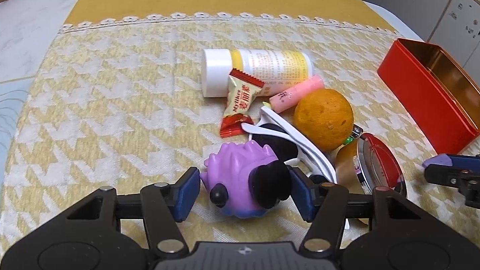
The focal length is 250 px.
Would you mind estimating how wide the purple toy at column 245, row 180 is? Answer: 4.5 centimeters or so.
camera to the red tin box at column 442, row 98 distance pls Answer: That's 24.1 centimeters.
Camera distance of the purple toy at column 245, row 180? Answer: I'd estimate 13.2 centimeters.
